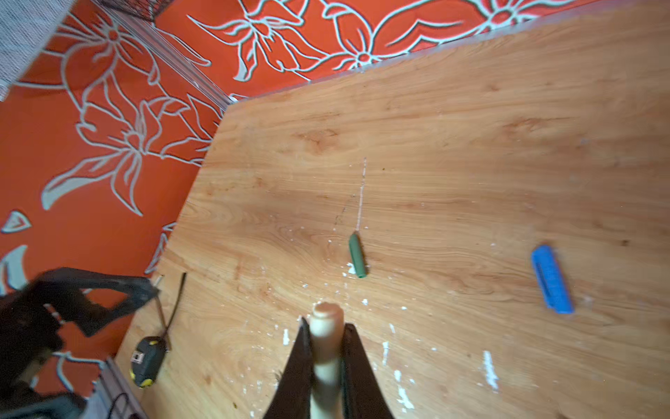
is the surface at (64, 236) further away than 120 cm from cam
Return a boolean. False
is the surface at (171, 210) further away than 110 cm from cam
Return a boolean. False
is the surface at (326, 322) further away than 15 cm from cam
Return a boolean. False
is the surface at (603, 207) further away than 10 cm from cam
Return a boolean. True
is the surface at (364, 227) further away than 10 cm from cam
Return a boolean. True
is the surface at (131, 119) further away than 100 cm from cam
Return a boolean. False
